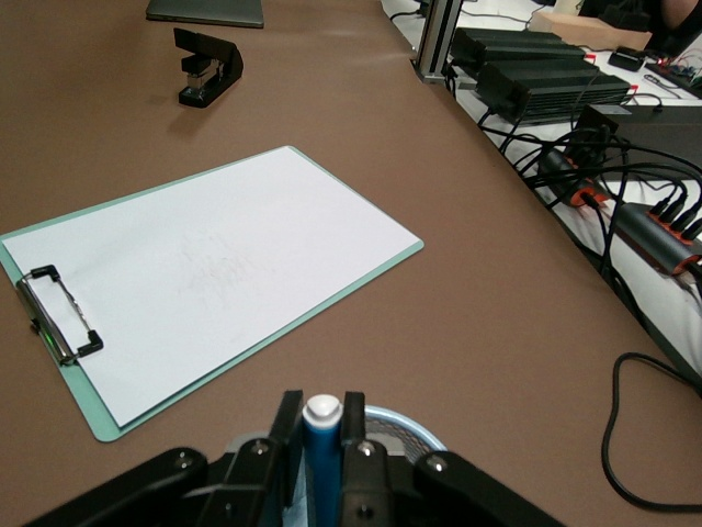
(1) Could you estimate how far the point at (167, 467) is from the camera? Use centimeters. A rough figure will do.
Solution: About 11 cm
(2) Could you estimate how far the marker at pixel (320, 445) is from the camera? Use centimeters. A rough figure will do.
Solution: About 15 cm
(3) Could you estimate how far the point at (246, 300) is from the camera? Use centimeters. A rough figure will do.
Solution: About 34 cm
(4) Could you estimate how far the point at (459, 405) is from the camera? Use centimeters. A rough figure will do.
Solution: About 30 cm
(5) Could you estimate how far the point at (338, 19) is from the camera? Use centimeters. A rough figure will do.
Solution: About 94 cm
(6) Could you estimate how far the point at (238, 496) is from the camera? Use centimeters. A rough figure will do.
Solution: About 9 cm
